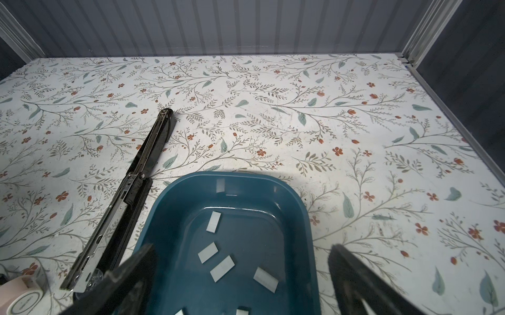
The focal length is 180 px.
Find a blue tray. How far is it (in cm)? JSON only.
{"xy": [263, 234], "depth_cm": 22.5}
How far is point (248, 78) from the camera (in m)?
0.44
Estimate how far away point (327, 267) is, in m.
0.20
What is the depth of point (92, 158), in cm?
32.5
